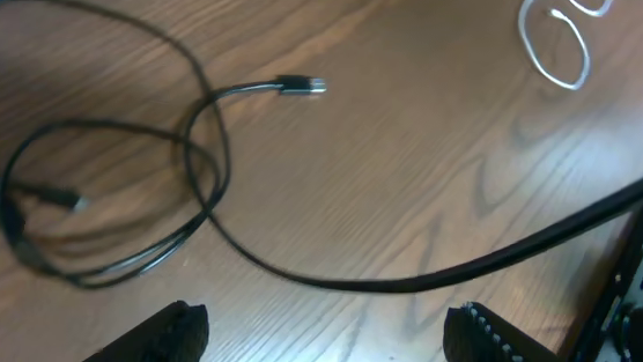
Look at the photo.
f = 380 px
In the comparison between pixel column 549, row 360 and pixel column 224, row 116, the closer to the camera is pixel column 549, row 360.
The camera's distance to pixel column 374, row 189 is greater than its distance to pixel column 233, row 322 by 6.3 cm.
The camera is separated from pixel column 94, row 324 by 24.1 cm.
